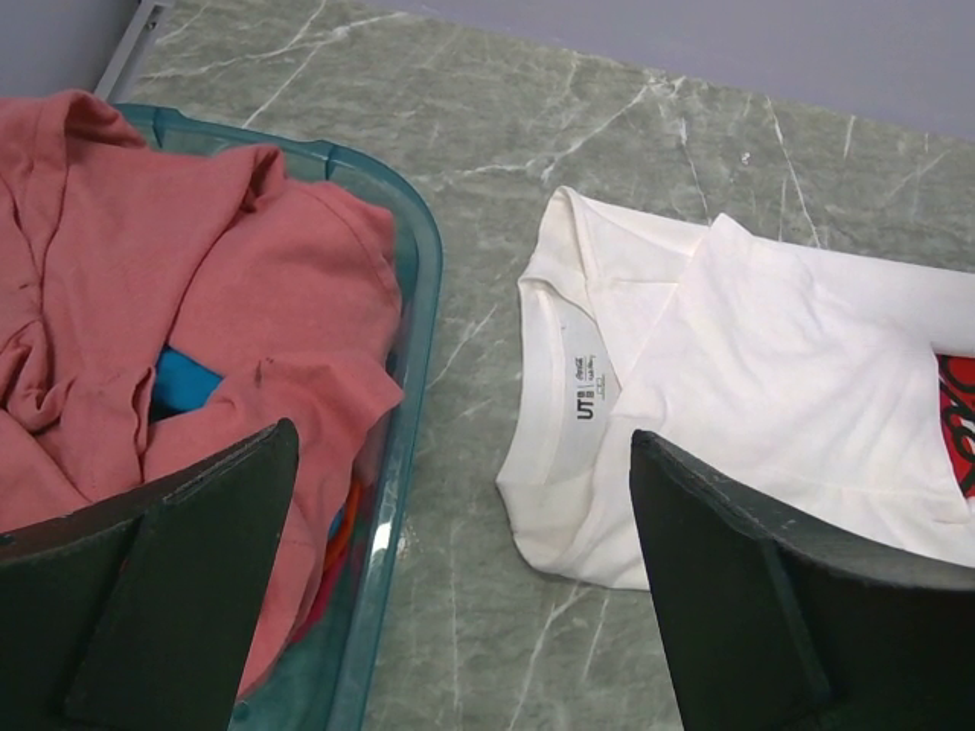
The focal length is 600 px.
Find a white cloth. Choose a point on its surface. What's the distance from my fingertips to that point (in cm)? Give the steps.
Where the fingertips would meet: pixel (461, 440), depth ≈ 14.9 cm
White cloth: pixel (780, 358), depth ≈ 43.7 cm
Ahead = object depth - fingertip depth = 43.7 - 14.9 = 28.8 cm
Right of the fingertips ≈ 22.4 cm
Down from the fingertips ≈ -2.6 cm
Total distance = √(ahead² + right² + down²) = √(28.8² + 22.4² + (-2.6)²) = 36.6 cm
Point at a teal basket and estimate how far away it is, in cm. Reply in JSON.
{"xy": [337, 669], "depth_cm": 24.5}
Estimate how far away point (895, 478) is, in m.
0.41
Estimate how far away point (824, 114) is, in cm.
57.2
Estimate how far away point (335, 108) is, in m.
0.47
